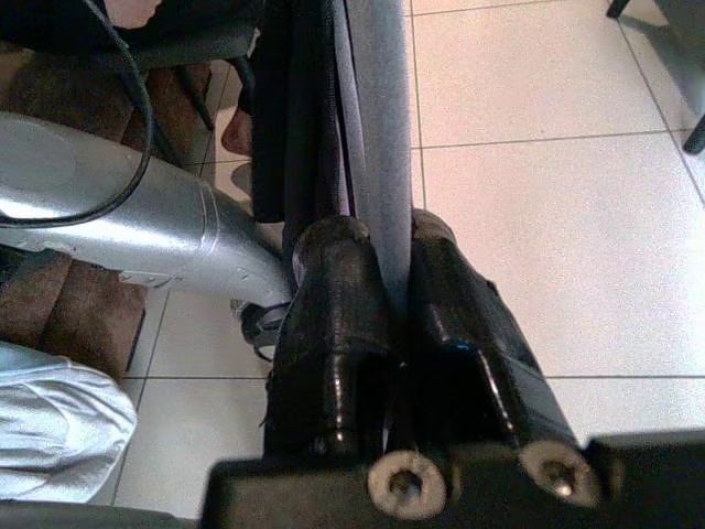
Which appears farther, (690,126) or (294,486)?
(690,126)

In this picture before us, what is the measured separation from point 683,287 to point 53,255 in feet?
3.124

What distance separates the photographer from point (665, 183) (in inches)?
35.88

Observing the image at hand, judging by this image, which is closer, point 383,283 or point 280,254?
point 383,283

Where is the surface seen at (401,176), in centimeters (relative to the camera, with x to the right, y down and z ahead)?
(0.7, -1.2, 6.1)

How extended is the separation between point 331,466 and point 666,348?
877 mm

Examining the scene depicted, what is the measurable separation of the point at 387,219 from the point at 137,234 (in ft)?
0.918

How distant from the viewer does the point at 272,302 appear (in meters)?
0.458

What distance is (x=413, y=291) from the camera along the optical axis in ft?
0.217

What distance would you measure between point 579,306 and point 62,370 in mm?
880

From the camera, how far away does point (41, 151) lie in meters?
0.257

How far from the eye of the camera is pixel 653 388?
709 mm

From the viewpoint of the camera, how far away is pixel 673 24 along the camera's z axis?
930 millimetres

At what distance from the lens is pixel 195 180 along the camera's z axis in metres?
0.343

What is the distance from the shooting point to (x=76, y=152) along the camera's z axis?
272mm

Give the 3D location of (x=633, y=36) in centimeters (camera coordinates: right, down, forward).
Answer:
(77.5, -62.3, 118.4)

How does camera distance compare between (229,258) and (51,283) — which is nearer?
(229,258)

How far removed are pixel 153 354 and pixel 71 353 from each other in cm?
19.1

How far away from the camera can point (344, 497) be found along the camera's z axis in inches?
2.10

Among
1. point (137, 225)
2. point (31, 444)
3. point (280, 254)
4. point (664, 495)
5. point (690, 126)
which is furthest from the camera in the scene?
point (690, 126)

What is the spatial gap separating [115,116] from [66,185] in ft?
2.462

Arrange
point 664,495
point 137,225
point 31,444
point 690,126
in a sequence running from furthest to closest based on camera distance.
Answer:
point 690,126 → point 31,444 → point 137,225 → point 664,495

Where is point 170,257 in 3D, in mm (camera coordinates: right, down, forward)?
(-140, -3, 326)
